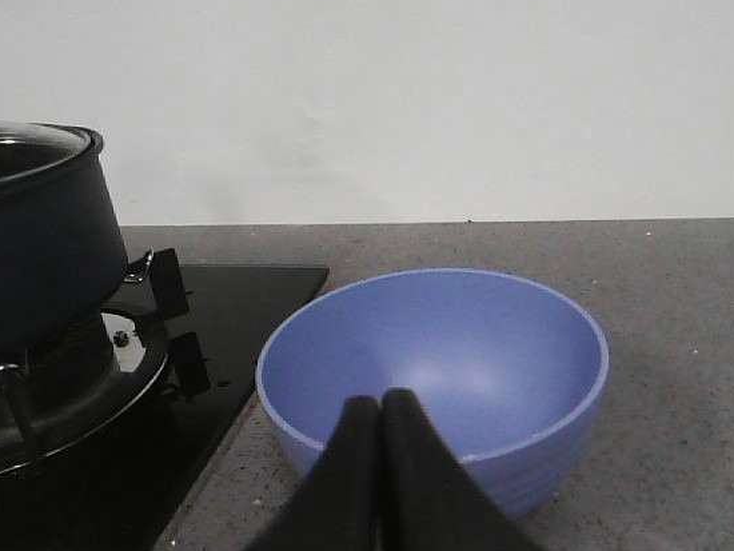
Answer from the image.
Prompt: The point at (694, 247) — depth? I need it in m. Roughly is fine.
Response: 0.49

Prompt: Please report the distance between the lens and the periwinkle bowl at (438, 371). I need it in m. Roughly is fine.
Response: 0.35

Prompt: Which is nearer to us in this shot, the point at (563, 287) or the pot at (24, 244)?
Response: pot at (24, 244)

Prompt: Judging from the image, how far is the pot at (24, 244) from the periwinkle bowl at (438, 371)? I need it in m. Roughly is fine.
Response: 0.22

